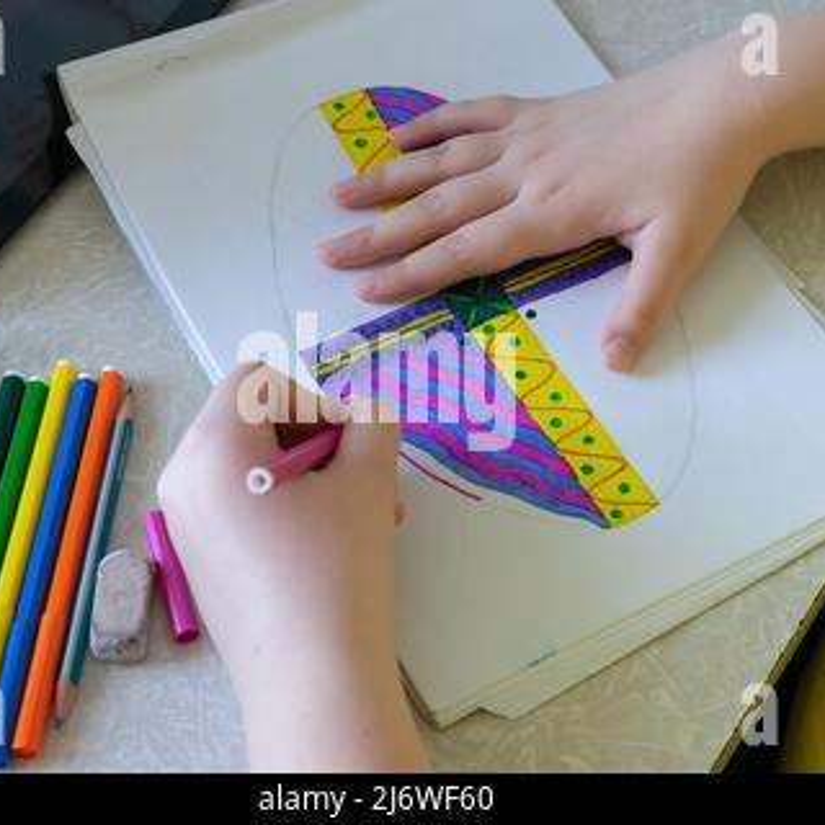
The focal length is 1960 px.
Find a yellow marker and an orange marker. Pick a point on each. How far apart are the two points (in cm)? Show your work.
Yellow marker: pixel (14, 563), depth ~ 69.7 cm
Orange marker: pixel (65, 571), depth ~ 69.7 cm
Offset in the image plane ~ 1.9 cm
Depth offset = 69.7 - 69.7 = 0.0 cm
Distance = sqrt(offset in the image plane**2 + depth offset**2) = sqrt(1.9**2 + 0.0**2) = 1.9 cm
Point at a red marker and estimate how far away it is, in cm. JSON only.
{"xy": [295, 462], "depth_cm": 69.8}
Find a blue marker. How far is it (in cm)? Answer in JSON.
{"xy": [39, 578], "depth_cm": 69.4}
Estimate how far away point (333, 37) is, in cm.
85.4
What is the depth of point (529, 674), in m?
0.693
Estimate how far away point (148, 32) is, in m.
0.842
